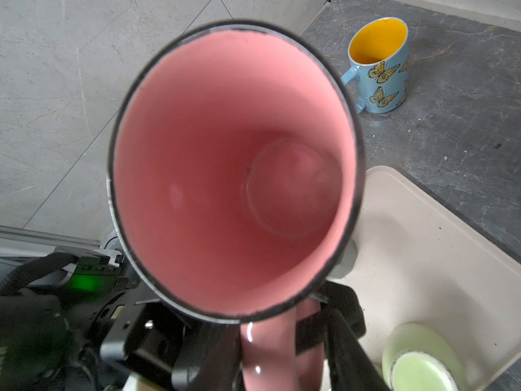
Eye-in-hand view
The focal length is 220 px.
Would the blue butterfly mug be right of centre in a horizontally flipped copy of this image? No.
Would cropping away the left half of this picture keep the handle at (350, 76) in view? Yes.
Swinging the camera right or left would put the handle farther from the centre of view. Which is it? Left.
